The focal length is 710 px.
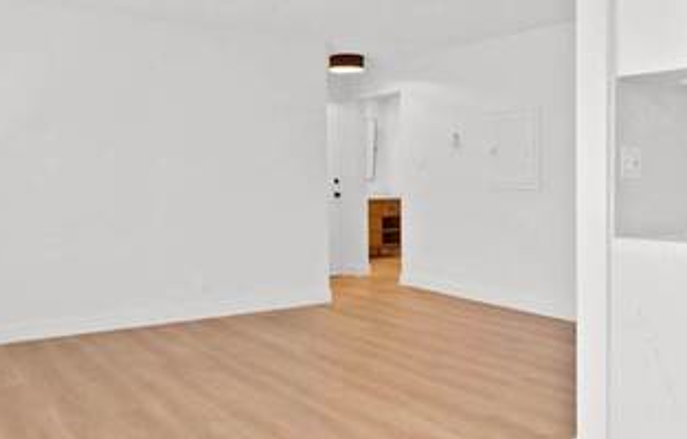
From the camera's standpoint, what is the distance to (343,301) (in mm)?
6690

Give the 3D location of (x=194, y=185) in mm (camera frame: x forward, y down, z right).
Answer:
(5902, -293, -1243)

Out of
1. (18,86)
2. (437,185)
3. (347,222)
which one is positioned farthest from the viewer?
(347,222)

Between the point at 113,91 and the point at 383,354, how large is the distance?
2901mm

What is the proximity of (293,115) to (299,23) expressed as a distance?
89cm

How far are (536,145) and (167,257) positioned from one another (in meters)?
3.23

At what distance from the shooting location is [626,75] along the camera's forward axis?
274 cm

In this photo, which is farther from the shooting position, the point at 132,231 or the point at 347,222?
the point at 347,222

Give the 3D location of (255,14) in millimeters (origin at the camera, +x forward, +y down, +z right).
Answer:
(5520, -1629, -693)

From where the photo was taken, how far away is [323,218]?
6.64m

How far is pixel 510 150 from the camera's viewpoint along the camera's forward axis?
6.30 metres

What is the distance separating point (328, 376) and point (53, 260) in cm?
241

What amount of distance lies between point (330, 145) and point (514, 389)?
4.96 m

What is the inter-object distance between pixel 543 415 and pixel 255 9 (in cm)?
357

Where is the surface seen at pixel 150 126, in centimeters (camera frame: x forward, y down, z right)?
(567, -76, -155)

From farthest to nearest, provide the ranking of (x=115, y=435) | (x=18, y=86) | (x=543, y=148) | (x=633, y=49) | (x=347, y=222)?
(x=347, y=222), (x=543, y=148), (x=18, y=86), (x=115, y=435), (x=633, y=49)

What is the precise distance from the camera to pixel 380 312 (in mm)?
6135

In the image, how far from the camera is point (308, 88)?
21.3 ft

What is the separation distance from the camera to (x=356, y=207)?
8.55m

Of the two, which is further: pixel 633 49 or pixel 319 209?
pixel 319 209

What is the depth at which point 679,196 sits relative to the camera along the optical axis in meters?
3.09

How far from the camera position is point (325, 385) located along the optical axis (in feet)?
13.3
